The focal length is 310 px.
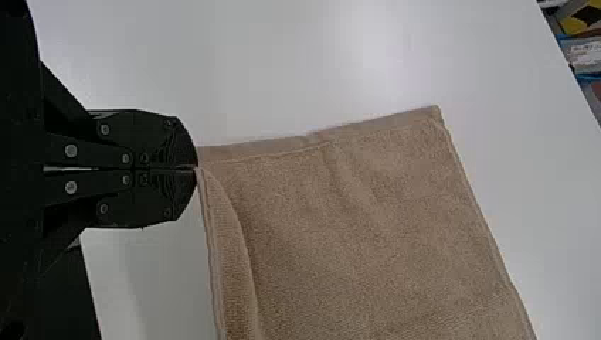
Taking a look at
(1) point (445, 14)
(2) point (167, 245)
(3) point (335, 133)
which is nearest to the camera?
(2) point (167, 245)

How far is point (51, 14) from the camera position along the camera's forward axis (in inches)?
10.74

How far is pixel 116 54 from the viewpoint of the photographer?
27.8 cm

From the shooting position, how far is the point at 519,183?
354 mm

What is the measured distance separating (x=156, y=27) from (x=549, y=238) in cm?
47.6

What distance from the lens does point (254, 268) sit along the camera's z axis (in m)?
0.270

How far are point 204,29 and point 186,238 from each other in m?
0.204

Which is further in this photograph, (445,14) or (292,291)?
(445,14)

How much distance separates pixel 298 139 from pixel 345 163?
53mm

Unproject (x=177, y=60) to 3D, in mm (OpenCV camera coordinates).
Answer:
(-117, -103, 291)

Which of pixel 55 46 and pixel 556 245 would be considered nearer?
pixel 55 46

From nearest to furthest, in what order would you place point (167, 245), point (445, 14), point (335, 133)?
point (167, 245)
point (335, 133)
point (445, 14)

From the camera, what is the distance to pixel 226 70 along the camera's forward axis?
30.0 centimetres

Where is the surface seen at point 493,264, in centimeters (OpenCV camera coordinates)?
(20.3, 10.1, 32.0)

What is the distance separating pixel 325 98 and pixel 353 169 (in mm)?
79

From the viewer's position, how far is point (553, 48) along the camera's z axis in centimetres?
42.0

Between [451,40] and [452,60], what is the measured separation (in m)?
0.028

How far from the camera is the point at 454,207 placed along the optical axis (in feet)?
1.074

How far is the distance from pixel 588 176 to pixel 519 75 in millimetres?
152

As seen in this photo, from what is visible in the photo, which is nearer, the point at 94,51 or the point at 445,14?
the point at 94,51

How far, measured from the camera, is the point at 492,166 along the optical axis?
1.148 feet

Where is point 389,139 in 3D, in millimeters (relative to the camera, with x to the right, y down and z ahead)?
(94, -31, 328)

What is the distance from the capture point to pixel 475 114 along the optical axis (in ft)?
1.185
